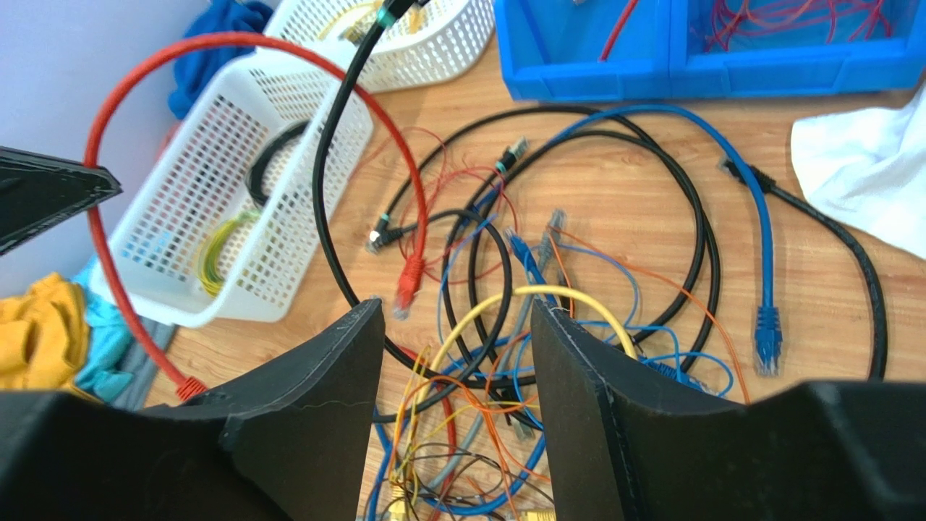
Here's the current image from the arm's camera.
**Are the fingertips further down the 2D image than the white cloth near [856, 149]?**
yes

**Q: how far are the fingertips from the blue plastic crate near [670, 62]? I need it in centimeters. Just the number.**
32.5

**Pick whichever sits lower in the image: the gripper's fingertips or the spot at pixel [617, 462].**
the spot at pixel [617, 462]

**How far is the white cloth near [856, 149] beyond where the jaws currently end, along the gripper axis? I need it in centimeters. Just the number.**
18.0

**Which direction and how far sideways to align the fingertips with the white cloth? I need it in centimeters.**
right: 27.7

